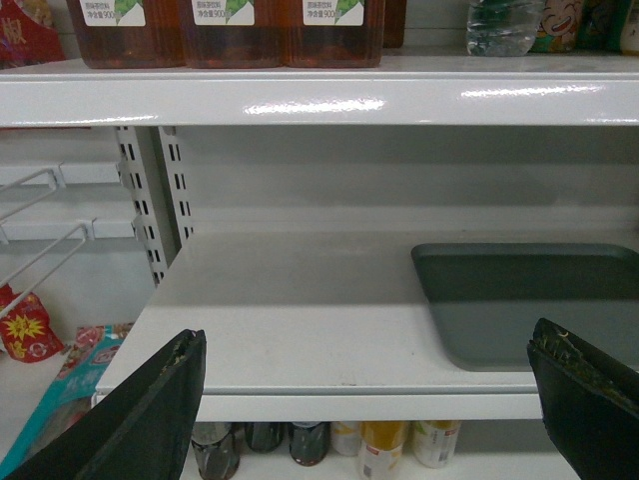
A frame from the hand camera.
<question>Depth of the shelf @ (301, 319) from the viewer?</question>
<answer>Estimated at 499 millimetres.</answer>
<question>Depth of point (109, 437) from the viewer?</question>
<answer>Estimated at 66 millimetres.</answer>
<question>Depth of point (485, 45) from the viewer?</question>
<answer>Estimated at 391 millimetres.</answer>
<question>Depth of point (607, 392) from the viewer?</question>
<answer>Estimated at 76 millimetres.</answer>
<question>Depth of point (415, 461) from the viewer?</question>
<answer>Estimated at 638 millimetres.</answer>
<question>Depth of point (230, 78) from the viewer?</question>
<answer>Estimated at 256 millimetres.</answer>
